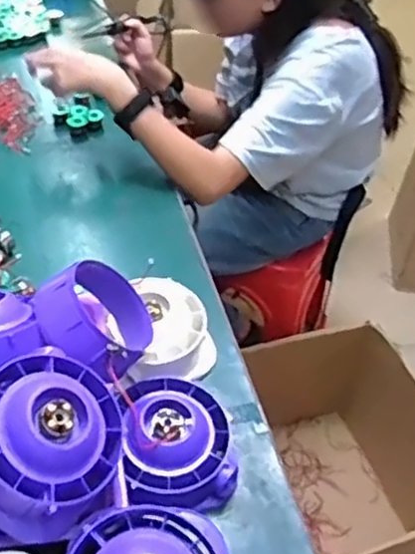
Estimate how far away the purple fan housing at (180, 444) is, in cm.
67.2
